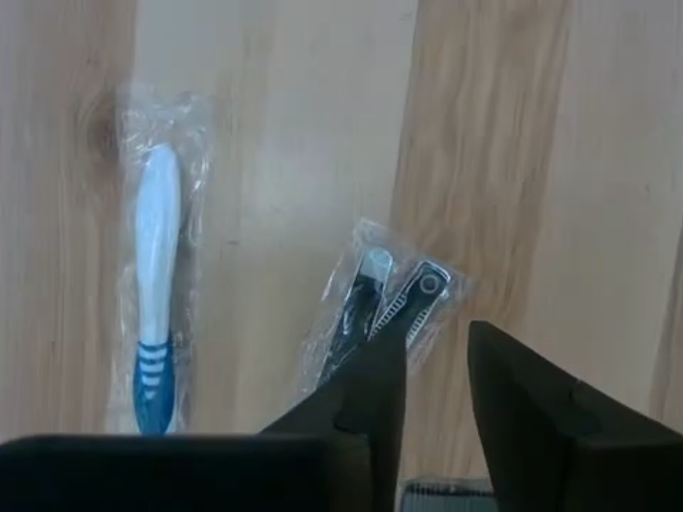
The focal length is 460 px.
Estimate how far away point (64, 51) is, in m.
0.145
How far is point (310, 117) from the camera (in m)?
0.143
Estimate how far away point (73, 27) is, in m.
0.144
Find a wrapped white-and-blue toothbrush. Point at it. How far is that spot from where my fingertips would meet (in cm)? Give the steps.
Where the fingertips would meet: at (444, 341), depth ≈ 11.0 cm
Wrapped white-and-blue toothbrush: at (157, 278), depth ≈ 14.2 cm
Ahead = object depth − fingertip depth = 14.2 − 11.0 = 3.2 cm
Right of the fingertips ≈ -8.6 cm
Down from the fingertips ≈ -1.4 cm
Total distance = √(ahead² + right² + down²) = √(3.2² + (-8.6)² + (-1.4)²) = 9.3 cm
